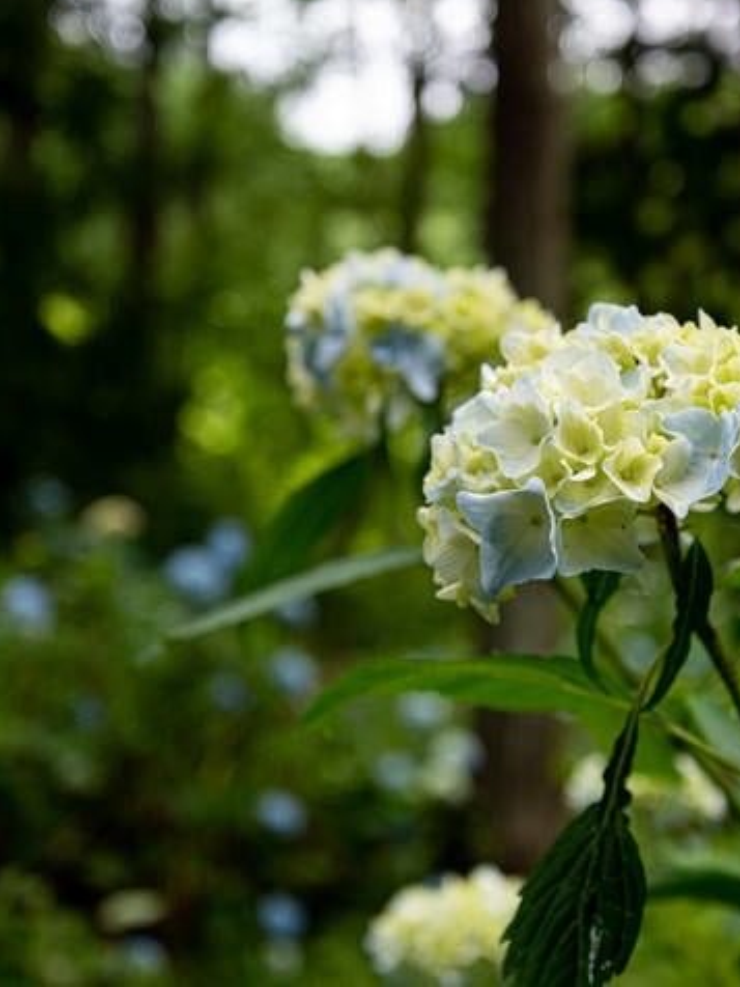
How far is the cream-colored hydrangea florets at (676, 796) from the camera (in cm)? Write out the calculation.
Edge pixels: (566, 781), (726, 799)
Actual size: about 16.9 cm
Size in the image = sqrt((726 - 566)^2 + (799 - 781)^2) = 161 px
Focal length: about 1430 px
Distance = focal length * actual size / size in the image = 1430 * 16.9 / 161 = 150.1 cm
